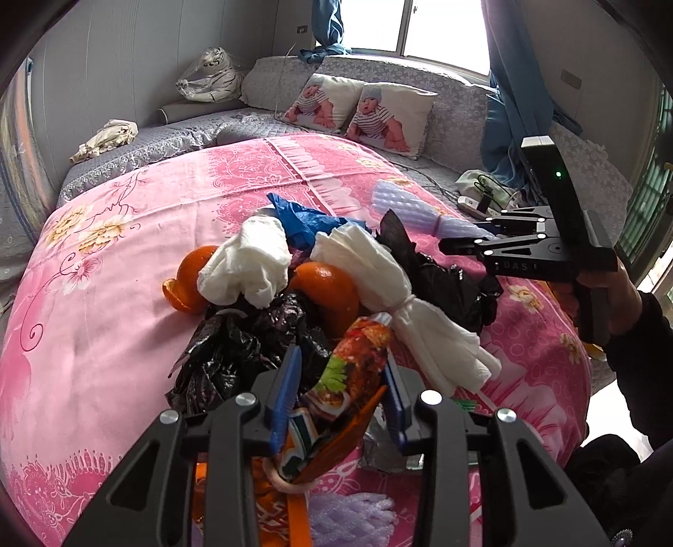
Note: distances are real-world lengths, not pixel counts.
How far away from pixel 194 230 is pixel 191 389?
0.215 meters

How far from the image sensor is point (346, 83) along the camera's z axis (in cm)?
108.2

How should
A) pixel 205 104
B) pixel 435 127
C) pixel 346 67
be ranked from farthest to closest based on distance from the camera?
pixel 205 104 → pixel 346 67 → pixel 435 127

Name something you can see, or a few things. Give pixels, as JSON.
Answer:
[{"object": "pink floral bedspread", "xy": [105, 295]}]

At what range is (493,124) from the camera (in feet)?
2.535

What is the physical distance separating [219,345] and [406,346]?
0.400ft

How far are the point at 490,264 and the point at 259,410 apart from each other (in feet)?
0.635

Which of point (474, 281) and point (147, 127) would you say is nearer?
point (474, 281)

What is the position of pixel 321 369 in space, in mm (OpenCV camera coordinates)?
(-9, 47, 142)

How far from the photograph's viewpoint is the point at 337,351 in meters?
0.099

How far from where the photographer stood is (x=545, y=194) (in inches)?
5.24

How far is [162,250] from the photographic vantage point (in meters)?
0.235

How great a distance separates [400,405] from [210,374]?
9.5cm

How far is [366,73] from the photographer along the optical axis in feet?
3.635

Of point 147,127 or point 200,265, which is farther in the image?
point 147,127

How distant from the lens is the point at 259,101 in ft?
5.241

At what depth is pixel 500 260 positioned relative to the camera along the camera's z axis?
0.175 meters

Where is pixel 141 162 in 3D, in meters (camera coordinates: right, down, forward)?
(-0.968, -0.616, 0.900)
